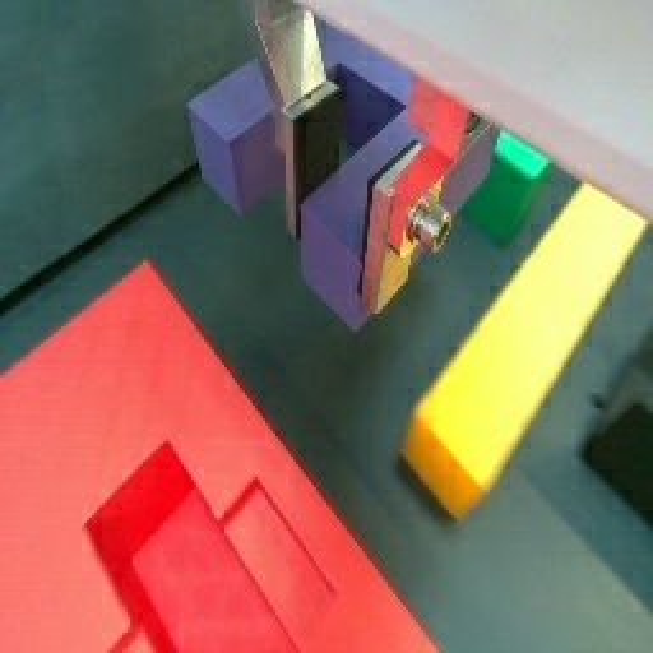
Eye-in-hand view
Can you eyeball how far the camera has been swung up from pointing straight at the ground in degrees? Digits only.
35
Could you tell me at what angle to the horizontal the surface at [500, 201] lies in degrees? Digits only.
89
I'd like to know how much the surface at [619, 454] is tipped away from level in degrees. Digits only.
90
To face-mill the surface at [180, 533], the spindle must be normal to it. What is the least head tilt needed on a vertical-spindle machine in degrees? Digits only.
1
